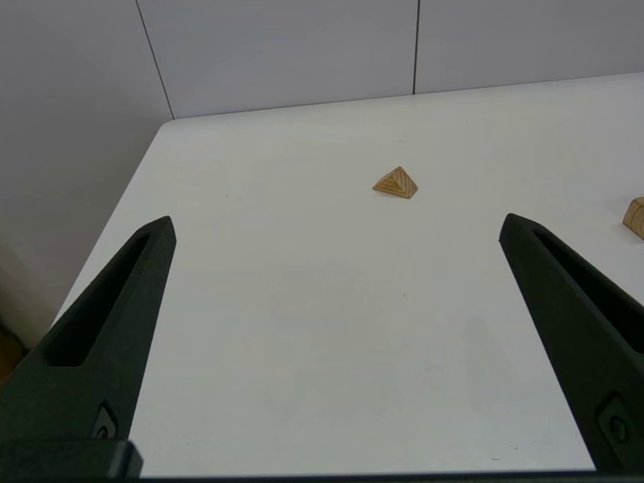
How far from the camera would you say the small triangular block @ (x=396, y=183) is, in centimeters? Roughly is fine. 49
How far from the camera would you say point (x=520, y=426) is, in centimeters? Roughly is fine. 29
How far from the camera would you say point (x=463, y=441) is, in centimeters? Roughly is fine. 28
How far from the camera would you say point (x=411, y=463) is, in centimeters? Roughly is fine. 28
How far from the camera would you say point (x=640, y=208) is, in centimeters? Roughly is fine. 41
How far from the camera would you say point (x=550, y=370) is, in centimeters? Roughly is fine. 32
